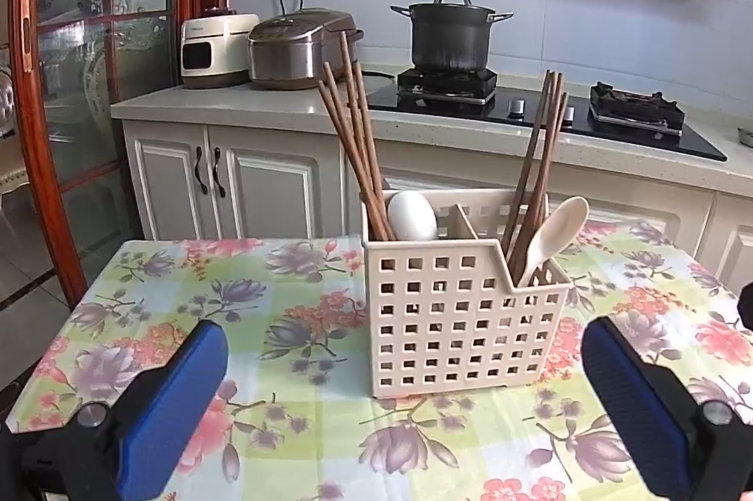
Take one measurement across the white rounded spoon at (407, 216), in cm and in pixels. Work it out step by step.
Physical span ≈ 3.5 cm
Edges: (389, 218), (435, 214)
Span in the image = √((435 - 389)² + (218 - 214)²) = 46 px
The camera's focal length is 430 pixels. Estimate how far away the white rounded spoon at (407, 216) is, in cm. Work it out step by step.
Depth = focal length · physical span / span in the image = 430 · 3.5 / 46 = 32.7 cm
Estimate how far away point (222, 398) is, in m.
0.306
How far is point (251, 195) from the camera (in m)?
1.011
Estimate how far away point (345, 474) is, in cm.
25.4
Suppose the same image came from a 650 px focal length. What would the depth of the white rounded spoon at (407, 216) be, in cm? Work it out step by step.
Depth = focal length · physical span / span in the image = 650 · 3.5 / 46 = 49.5 cm
